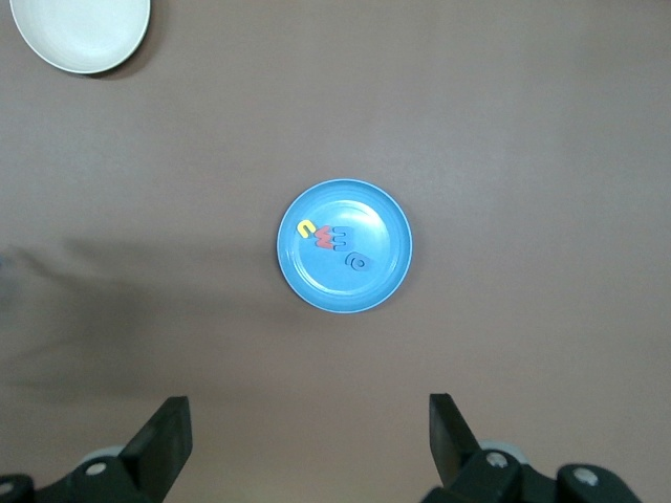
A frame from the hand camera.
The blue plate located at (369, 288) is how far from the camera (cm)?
I'd estimate 61.2 cm.

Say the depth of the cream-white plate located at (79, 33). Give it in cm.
Close to 58.0 cm.

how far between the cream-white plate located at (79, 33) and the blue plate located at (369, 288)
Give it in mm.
Close to 563 mm.

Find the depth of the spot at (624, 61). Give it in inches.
Somewhere near 22.4 in.

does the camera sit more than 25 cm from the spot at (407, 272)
Yep.

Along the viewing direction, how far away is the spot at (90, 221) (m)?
0.623 m, roughly.

